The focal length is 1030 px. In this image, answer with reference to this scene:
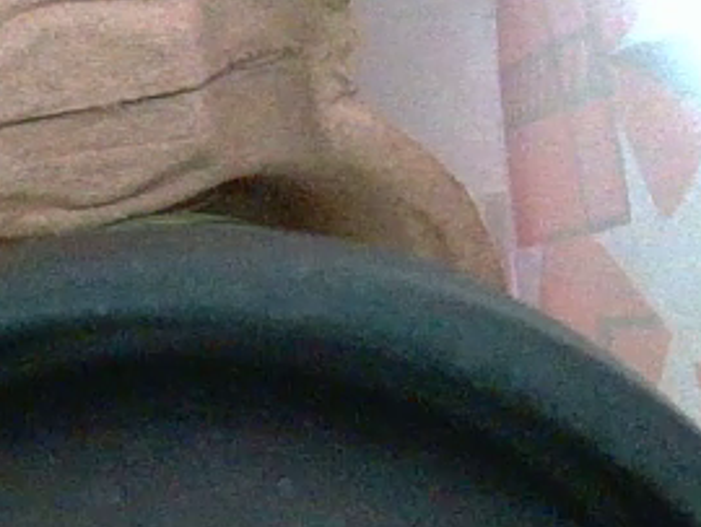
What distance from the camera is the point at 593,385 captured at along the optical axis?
6.6cm

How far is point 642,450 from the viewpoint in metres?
0.067

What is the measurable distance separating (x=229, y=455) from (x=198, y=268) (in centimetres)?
1.2

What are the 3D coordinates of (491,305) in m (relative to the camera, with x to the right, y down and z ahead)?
(0.009, 0.003, 0.066)

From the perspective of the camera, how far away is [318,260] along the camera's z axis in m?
0.063

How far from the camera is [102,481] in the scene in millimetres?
55

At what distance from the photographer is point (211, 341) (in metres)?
0.062

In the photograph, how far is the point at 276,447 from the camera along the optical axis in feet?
0.196

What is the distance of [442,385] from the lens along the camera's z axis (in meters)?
0.066

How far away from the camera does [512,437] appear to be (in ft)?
0.223

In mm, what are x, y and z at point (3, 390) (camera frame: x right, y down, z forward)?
(-22, 8, 62)

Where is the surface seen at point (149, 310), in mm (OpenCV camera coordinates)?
(-12, 3, 61)

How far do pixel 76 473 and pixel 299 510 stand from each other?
0.013 m

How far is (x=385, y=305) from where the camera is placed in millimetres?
63
